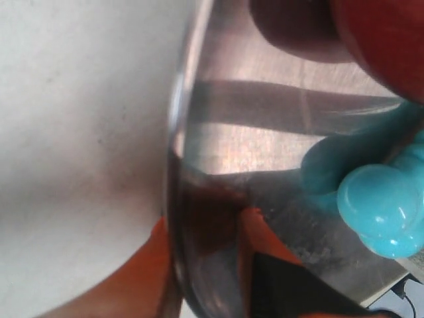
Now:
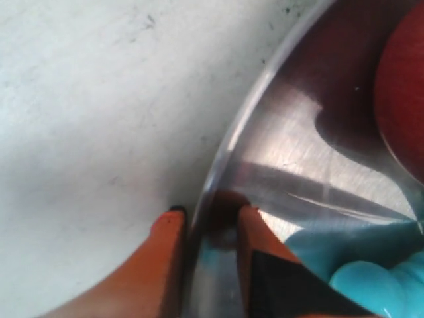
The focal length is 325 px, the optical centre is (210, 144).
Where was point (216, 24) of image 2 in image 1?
out of view
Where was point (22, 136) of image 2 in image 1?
out of view
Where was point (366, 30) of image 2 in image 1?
out of view
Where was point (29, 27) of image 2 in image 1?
out of view
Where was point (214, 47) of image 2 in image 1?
out of view
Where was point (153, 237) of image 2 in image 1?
on the gripper
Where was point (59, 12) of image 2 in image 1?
out of view
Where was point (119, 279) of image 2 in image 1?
on the gripper
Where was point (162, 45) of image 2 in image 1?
out of view
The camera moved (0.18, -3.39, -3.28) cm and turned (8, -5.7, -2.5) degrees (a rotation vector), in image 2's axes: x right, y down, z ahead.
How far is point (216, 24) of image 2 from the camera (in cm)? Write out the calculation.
In image 1: out of view, so can't triangulate
Depth ≈ 10.3 cm
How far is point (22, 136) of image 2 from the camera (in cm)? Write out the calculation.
In image 1: out of view, so can't triangulate
Depth ≈ 9.5 cm
